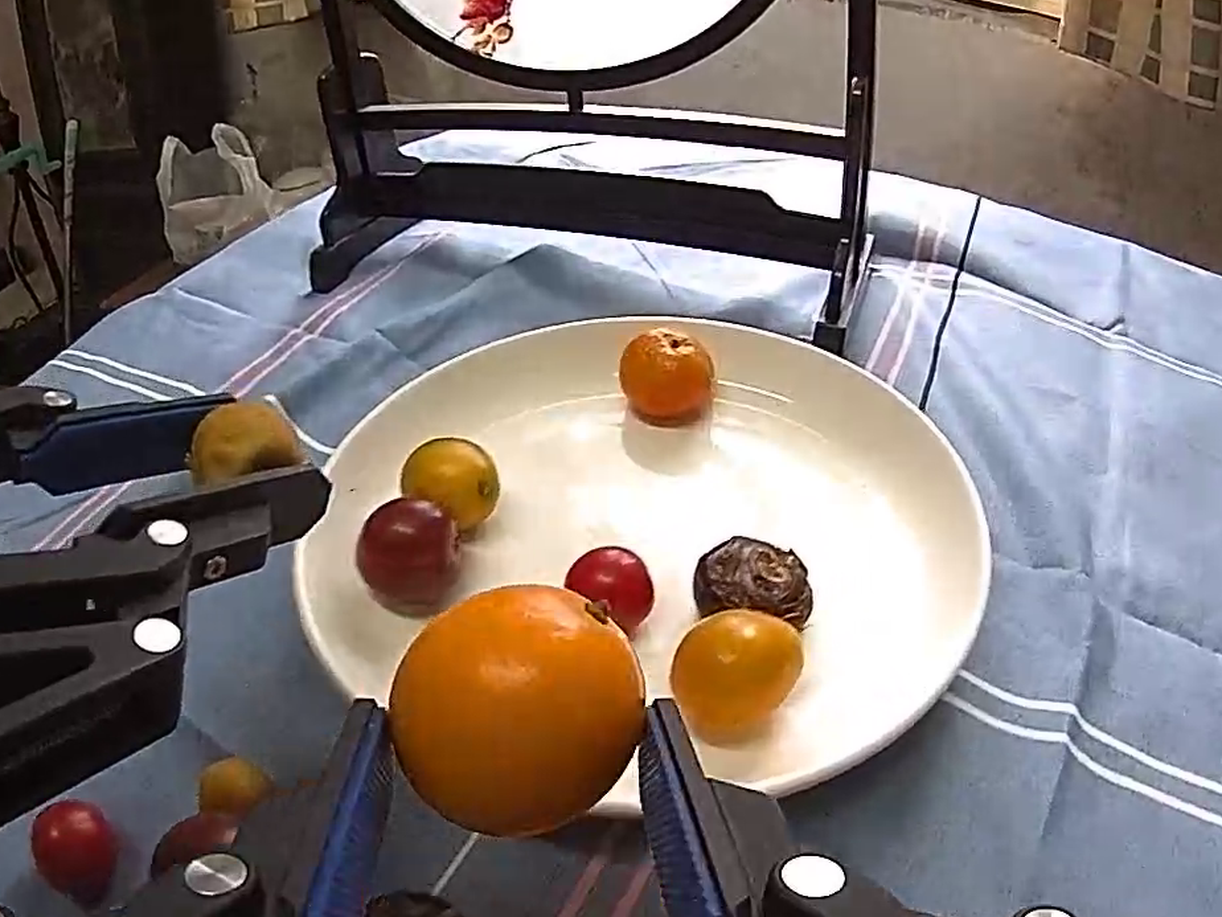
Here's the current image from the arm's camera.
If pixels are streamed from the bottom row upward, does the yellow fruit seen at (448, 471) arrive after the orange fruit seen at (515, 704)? Yes
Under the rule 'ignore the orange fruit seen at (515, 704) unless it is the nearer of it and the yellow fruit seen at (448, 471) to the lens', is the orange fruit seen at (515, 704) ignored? No
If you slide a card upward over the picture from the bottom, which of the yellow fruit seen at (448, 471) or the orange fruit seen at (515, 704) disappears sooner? The orange fruit
